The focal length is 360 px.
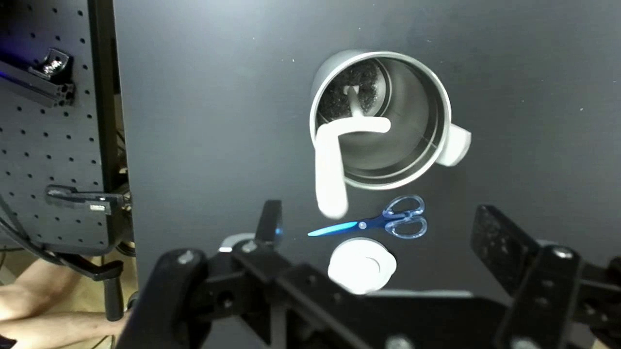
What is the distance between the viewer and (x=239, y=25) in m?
0.41

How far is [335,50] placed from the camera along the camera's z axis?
16.53 inches

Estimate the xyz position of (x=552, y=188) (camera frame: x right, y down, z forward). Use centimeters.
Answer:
(31.5, 1.6, 46.7)

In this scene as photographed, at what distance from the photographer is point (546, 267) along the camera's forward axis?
10.3cm

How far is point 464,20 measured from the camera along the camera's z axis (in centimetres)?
40.6

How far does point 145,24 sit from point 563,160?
1.774 feet

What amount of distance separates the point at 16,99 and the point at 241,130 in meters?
0.28

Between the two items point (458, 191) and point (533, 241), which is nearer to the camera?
point (533, 241)

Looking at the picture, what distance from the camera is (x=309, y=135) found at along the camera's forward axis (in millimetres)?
453

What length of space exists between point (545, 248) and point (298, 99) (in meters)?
0.35

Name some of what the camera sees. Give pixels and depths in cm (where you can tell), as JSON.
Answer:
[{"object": "perforated board", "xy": [53, 155], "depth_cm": 47.0}, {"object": "hooked white handle", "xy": [331, 174]}]

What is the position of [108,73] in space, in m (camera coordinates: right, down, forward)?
(-0.262, -0.132, 0.459)

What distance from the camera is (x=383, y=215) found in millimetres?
482

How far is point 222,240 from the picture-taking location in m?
0.51

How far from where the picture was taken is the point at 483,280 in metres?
0.51

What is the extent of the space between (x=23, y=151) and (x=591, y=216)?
2.493ft

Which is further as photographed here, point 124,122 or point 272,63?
point 124,122

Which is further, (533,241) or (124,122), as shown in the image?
(124,122)
